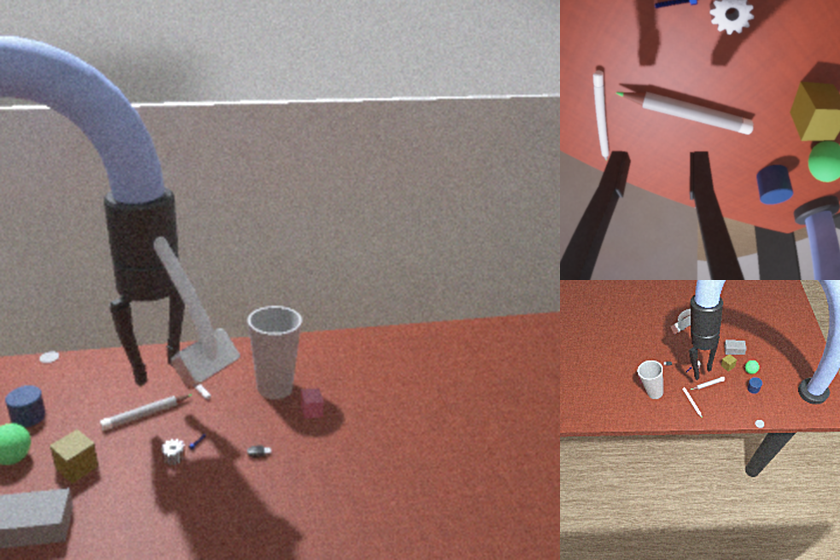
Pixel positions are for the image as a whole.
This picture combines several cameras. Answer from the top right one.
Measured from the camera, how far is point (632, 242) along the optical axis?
1.869ft

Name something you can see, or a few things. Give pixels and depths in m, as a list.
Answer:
- cube [818, 111]: 0.133 m
- bolt [678, 2]: 0.106 m
- cylinder [774, 184]: 0.221 m
- marker [690, 111]: 0.163 m
- gear [734, 17]: 0.109 m
- pen [601, 111]: 0.167 m

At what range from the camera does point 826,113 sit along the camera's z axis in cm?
13.4

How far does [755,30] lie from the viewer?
123mm

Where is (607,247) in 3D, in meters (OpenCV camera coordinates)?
(-0.251, 0.300, 0.507)

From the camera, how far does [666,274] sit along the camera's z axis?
57.8 centimetres

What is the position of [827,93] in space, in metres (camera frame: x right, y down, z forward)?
(0.098, -0.034, 0.144)

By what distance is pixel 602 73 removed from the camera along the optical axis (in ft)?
0.469

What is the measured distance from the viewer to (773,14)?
114 millimetres

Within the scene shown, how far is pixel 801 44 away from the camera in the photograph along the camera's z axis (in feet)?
0.423

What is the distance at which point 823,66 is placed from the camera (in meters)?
0.141
